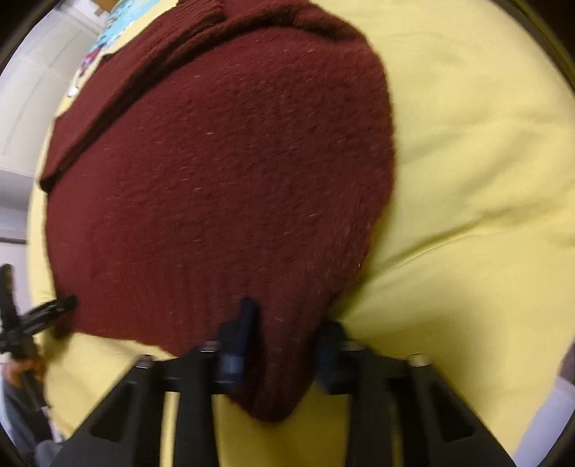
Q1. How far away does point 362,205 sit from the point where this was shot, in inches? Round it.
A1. 4 in

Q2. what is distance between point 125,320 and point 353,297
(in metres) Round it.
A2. 0.18 m

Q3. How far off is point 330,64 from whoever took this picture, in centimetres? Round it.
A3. 9 cm

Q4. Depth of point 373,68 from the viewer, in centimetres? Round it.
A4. 9 cm

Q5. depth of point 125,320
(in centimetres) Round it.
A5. 15 cm

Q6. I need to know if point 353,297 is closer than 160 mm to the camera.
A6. Yes

